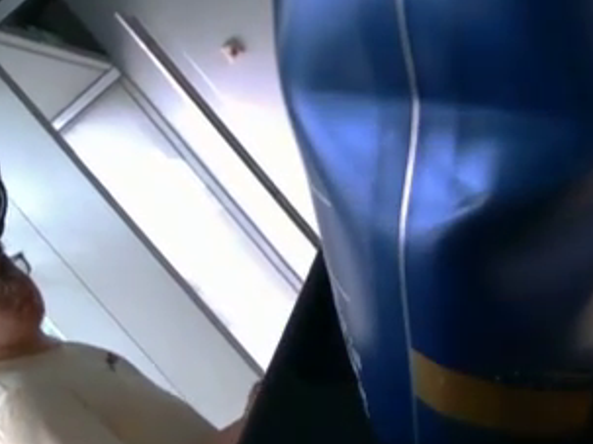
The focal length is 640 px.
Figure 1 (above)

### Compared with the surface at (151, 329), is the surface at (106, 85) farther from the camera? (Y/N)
Y

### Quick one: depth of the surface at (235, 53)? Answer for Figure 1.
10.2 feet

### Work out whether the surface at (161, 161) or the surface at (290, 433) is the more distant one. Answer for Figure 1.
the surface at (161, 161)

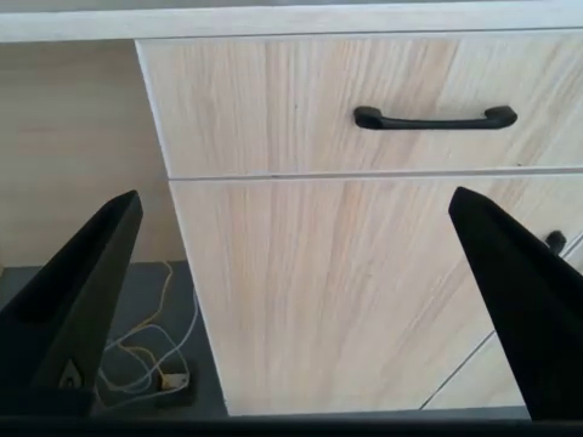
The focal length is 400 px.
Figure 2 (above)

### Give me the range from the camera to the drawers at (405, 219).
1.6 feet

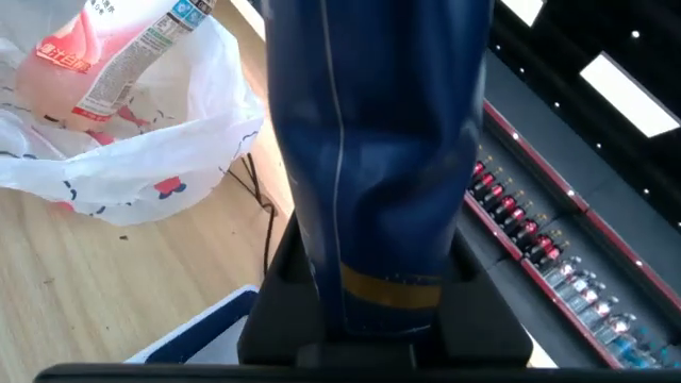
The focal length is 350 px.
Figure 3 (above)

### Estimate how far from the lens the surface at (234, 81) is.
1.1 feet

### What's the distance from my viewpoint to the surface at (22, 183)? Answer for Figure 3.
0.5 feet

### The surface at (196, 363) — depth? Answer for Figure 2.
3.5 feet

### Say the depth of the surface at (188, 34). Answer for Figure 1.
10.3 feet

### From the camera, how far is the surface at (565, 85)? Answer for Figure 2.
1.2 feet

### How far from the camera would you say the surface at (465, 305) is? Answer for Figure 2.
2.1 feet

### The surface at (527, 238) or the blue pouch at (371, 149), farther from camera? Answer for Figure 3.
the surface at (527, 238)

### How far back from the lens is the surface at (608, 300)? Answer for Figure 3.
7.5 feet

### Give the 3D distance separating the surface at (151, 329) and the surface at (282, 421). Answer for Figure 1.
8.6 feet

